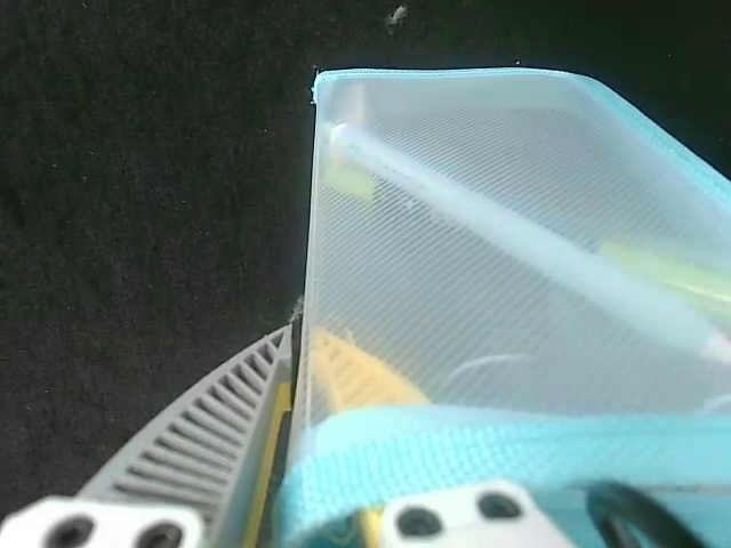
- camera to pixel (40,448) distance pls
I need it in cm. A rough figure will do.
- From the viewpoint of this photo, pixel (40,448) is 26 cm away.
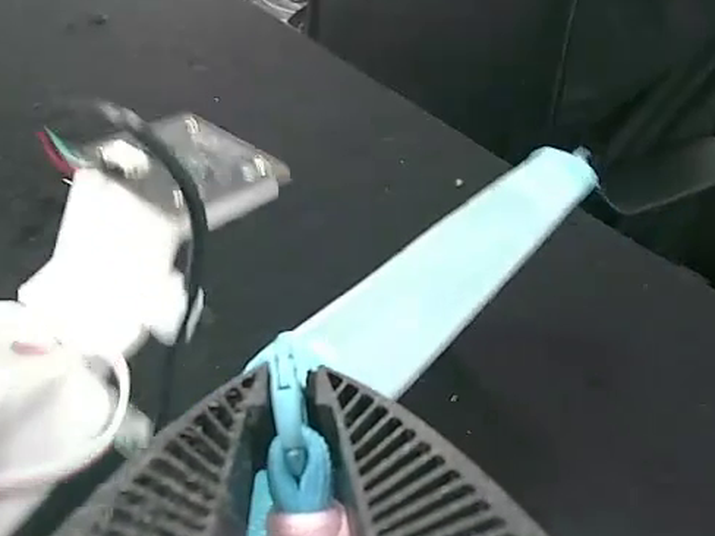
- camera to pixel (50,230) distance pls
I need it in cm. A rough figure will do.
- From the viewpoint of this photo, pixel (50,230) is 35 cm away.
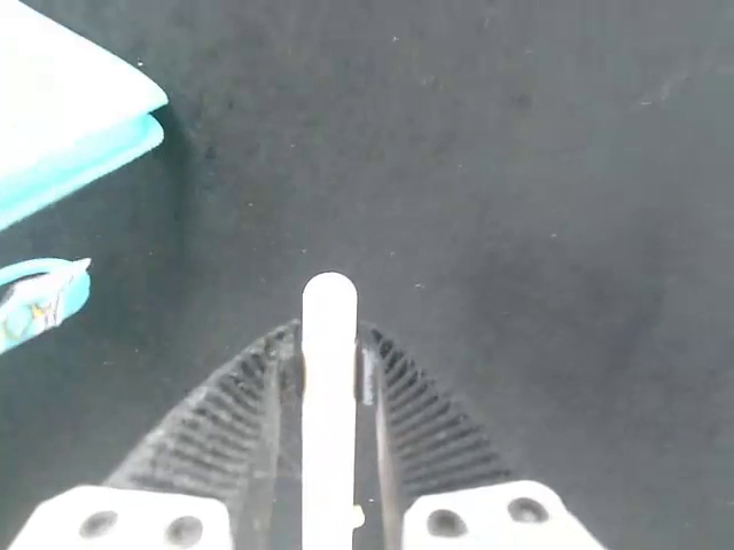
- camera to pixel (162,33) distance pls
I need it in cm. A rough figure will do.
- From the viewpoint of this photo, pixel (162,33) is 23 cm away.
